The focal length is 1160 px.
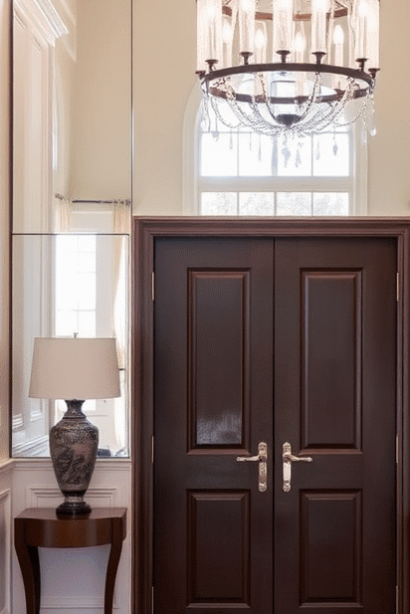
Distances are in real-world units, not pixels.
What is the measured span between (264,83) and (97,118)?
2.31 meters

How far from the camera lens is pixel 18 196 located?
5.74m

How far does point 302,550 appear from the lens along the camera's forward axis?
5.85 meters

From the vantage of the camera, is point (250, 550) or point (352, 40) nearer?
point (352, 40)

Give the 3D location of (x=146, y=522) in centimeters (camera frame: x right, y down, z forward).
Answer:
(-29, 108, 581)

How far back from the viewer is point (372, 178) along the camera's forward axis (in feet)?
18.9

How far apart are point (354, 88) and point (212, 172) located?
2.09 m

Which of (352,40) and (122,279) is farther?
(122,279)

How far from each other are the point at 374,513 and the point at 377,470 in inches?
8.9

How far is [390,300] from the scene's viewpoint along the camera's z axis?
19.2 ft

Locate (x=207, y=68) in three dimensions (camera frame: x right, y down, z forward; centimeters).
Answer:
(1, -77, 379)

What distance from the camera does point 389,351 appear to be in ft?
19.2

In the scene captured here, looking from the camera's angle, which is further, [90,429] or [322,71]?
[90,429]

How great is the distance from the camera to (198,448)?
232 inches

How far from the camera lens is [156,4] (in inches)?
230

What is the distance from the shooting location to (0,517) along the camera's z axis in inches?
218

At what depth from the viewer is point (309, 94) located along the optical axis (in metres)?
3.65

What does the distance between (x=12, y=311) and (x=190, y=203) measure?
3.36 feet

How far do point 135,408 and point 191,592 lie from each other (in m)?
0.99

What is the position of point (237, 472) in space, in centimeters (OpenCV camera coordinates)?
(17, 84, 588)

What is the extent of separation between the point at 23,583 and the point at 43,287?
1453mm
